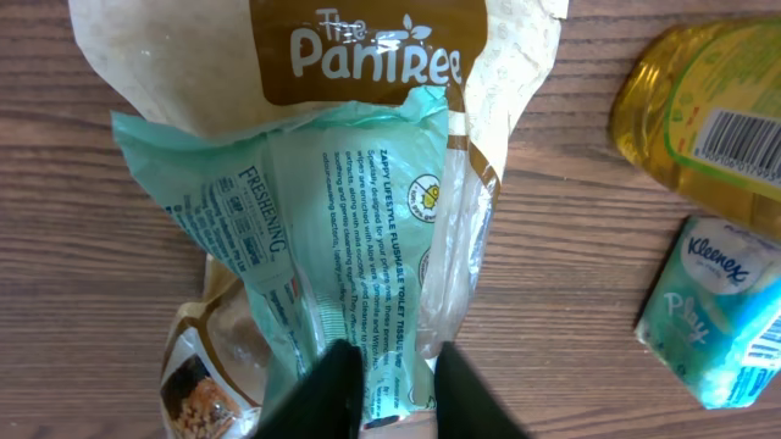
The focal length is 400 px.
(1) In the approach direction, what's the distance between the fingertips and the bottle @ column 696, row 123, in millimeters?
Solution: About 57 millimeters, forward only.
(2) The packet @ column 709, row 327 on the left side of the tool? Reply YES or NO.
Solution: NO
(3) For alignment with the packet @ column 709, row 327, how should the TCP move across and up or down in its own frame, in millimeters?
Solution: Move 141 millimeters right and 46 millimeters down.
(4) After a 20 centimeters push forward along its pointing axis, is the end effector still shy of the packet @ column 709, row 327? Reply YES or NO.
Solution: NO
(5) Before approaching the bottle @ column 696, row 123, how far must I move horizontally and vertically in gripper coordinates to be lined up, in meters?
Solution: Shift 0.099 meters right and 0.044 meters up.
